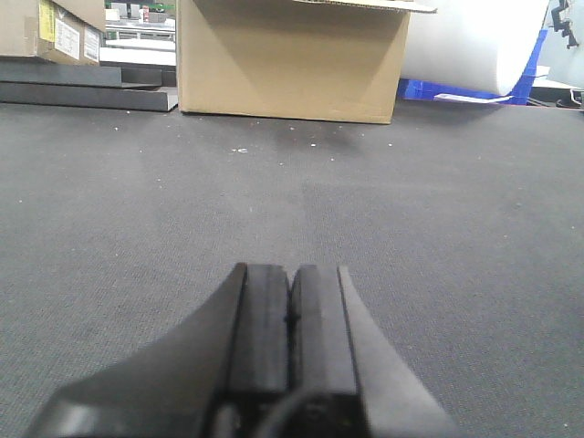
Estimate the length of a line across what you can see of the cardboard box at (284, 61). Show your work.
Actual size ≈ 44.8 cm
Edges: (178, 61), (401, 61)
Size in the image = 401 − 178 = 223 px
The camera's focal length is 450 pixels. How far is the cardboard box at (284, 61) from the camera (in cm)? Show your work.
Distance from the camera = focal length × actual size / size in the image = 450 × 44.8 / 223 = 90.4 cm
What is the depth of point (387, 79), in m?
0.939
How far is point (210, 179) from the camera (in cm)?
58.8
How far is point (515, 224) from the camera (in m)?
0.522
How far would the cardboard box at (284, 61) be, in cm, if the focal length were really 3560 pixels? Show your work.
Distance from the camera = focal length × actual size / size in the image = 3560 × 44.8 / 223 = 715.2 cm
